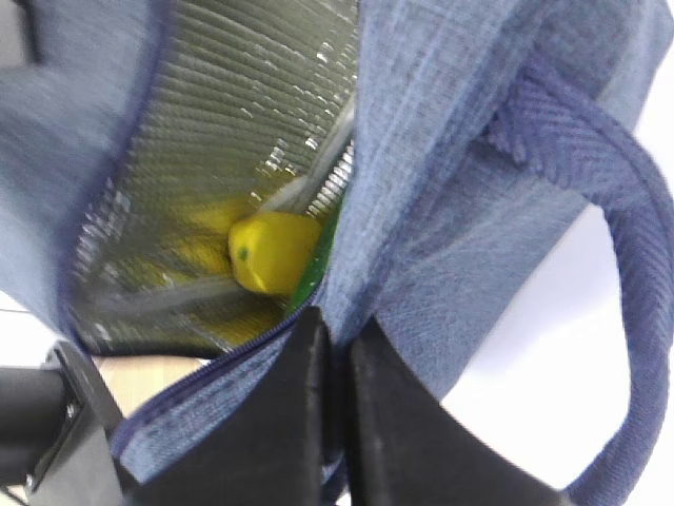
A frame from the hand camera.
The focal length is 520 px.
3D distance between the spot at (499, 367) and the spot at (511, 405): 20mm
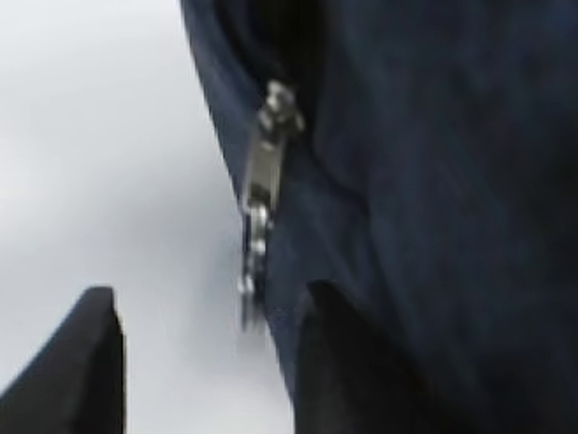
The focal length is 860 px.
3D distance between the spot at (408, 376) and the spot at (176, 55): 166mm
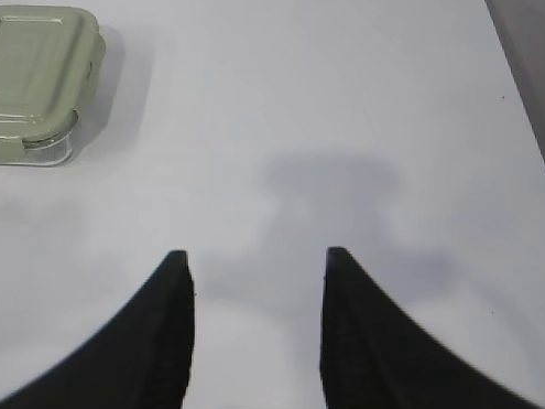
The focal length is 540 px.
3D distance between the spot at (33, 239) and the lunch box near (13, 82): 113mm
